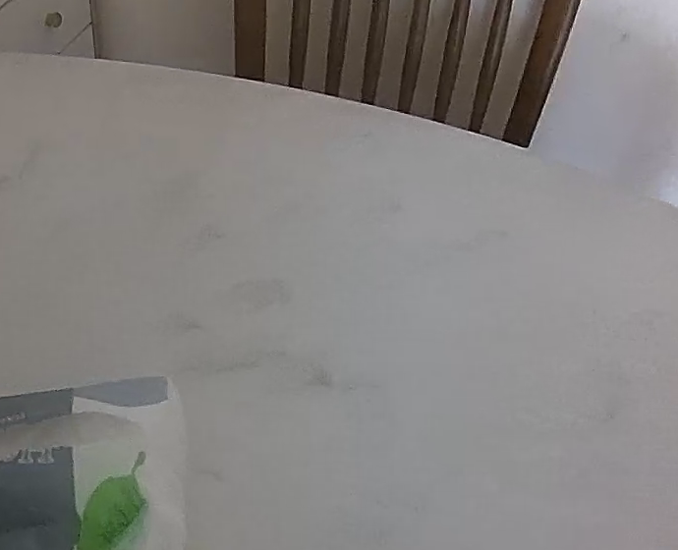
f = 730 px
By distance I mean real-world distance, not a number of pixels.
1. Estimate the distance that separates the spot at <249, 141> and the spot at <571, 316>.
around 188 mm
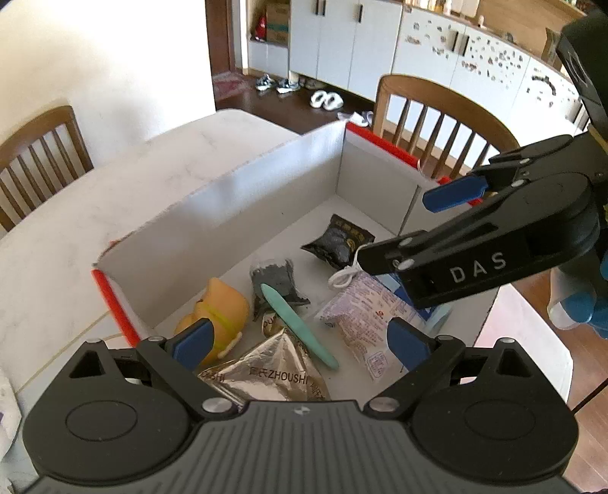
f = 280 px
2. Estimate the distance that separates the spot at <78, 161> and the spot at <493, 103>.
around 2022 mm
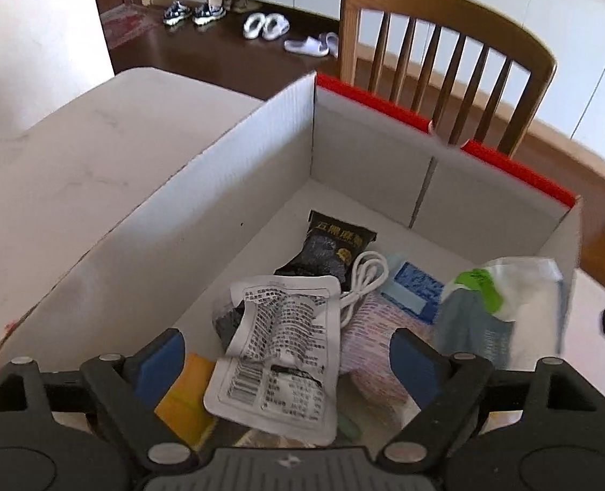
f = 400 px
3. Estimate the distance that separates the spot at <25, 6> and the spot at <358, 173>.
around 1021 mm
